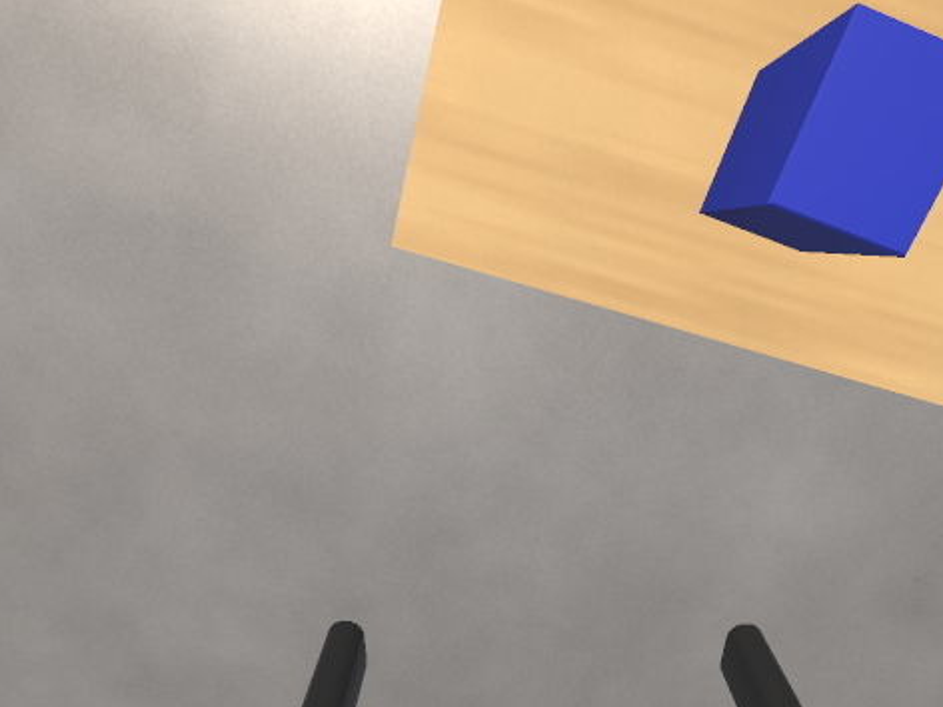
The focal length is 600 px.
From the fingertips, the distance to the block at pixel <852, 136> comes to nine centimetres.
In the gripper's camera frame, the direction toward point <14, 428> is up.
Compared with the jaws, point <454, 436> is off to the left.
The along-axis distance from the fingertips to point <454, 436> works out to four centimetres.
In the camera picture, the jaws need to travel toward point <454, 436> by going up.
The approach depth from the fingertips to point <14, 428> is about four centimetres.
